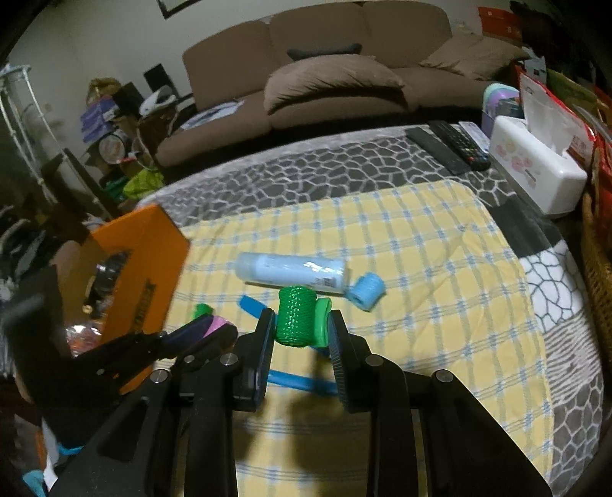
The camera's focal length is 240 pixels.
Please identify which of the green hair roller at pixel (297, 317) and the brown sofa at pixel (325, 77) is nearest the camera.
The green hair roller.
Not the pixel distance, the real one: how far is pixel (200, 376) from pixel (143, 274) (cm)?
About 22.3 centimetres.
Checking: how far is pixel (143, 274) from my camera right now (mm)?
About 233 millimetres.
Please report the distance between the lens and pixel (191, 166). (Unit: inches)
About 38.3 inches.
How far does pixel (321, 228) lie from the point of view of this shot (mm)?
About 289 millimetres.
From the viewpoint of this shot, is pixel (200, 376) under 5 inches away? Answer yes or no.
Yes.
